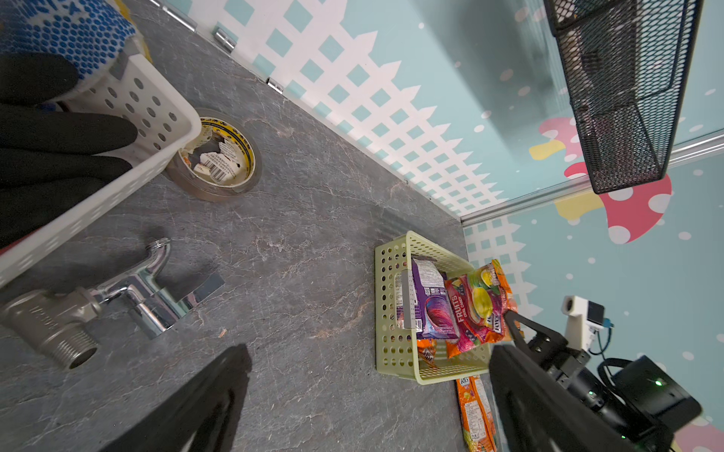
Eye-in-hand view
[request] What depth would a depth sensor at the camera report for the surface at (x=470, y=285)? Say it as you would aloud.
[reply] Four hundred seventy-one millimetres
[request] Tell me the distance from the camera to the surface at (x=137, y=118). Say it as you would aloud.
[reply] Two hundred nineteen millimetres
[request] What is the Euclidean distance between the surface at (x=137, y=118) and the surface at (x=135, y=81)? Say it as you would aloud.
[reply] Thirty-three millimetres
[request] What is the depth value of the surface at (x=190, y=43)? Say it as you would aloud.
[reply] Three hundred eighteen millimetres
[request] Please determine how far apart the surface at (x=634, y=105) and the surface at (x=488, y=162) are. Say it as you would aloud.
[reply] Two hundred seventy millimetres
